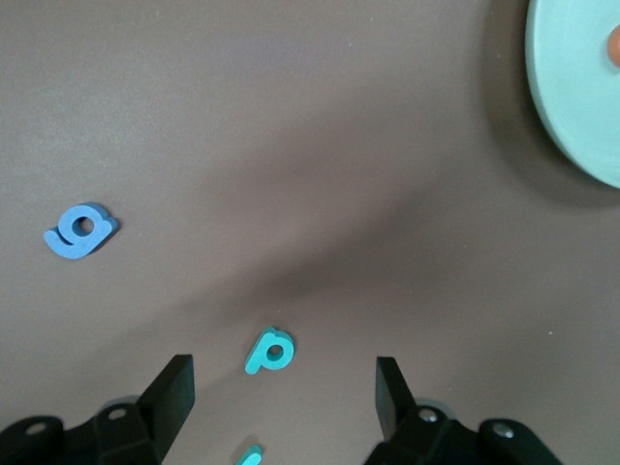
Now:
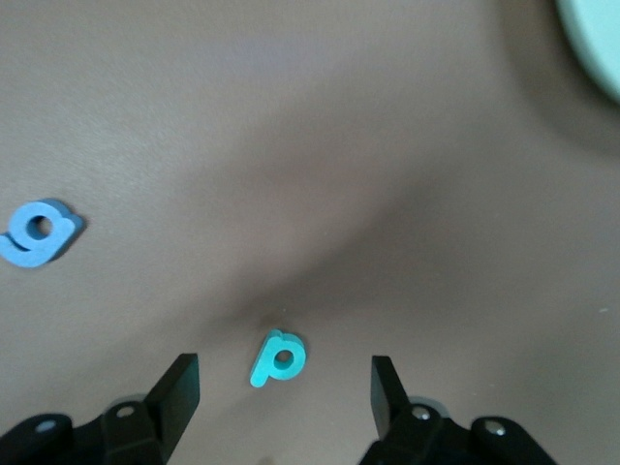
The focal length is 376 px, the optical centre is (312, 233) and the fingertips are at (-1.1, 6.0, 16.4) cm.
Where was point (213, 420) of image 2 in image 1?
[211, 400]
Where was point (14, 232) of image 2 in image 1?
[61, 229]
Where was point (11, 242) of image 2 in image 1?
[58, 237]
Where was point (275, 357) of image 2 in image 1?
[268, 350]
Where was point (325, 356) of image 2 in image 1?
[312, 351]
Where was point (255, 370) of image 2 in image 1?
[249, 360]
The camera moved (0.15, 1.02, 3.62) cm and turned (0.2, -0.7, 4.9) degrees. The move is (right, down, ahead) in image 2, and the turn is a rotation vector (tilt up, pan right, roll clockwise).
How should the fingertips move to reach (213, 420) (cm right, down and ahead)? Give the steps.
In image 1: (211, 400)
Lens distortion: small
Corrected for the turn = (211, 400) rotated by (-0.2, 0.7, -4.9) degrees = (230, 409)
Shift in x = 230 − 213 = 17 px
Pixels from centre = 230 − 312 = -82 px
Depth = (focal length × move right − pixels from centre × move ahead) ÷ shift = (376 × 0.15 − (-82) × 3.62) ÷ 17 = (56.4 − (-296.84)) ÷ 17 = 353.24 ÷ 17 = 20.8 cm
Right of the camera = (x − centre x) × depth ÷ focal length = (213 − 312) × 20.8 ÷ 376 = -5.5 cm
Down from the camera = (y − centre y) × depth ÷ focal length = (420 − 233) × 20.8 ÷ 376 = 10.3 cm
From the fingertips = (right, down, depth) − fingertips = (-5.5, 10.3, 20.8) − (-1.1, 6.0, 16.4) = (-4.4, 4.3, 4.4) cm
Would the fingertips close on that exact spot? no
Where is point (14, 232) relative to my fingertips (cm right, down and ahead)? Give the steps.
In image 1: (61, 229)
Lens distortion: small
Corrected for the turn = (61, 229) rotated by (-0.2, 0.7, -4.9) degrees = (68, 251)
Shift in x = 68 − 14 = 54 px
Pixels from centre = 68 − 312 = -244 px
Depth = (focal length × move right − pixels from centre × move ahead) ÷ shift = (376 × 0.15 − (-244) × 3.62) ÷ 54 = (56.4 − (-883.28)) ÷ 54 = 939.68 ÷ 54 = 17.4 cm
Right of the camera ≈ -14.0 cm
Down from the camera ≈ 0.0 cm
From the fingertips = (right, down, depth) − fingertips = (-14.0, 0.0, 17.4) − (-1.1, 6.0, 16.4) = (-12.9, -6.0, 1.0) cm
Would the fingertips close on that exact spot? no
